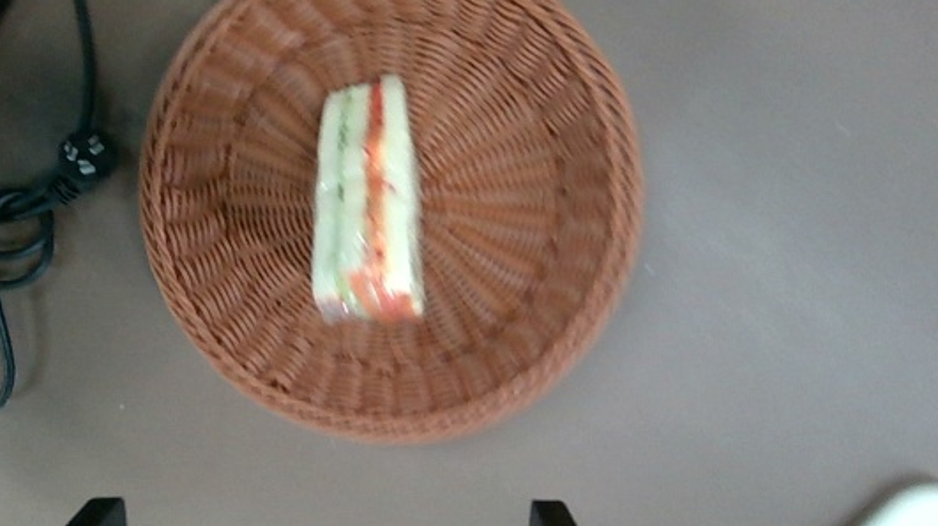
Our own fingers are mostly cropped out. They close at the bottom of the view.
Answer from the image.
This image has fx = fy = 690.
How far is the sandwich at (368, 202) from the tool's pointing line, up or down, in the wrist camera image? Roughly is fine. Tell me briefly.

About 6 centimetres up.

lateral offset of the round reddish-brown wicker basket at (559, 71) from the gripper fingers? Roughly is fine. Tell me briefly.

11 centimetres to the right or so.

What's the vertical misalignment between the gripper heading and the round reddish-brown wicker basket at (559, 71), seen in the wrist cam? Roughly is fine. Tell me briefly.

Go 14 centimetres up.

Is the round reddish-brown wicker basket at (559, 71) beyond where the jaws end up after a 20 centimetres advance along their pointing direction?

yes

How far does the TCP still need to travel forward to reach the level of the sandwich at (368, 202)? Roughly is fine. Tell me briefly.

Something like 20 centimetres.

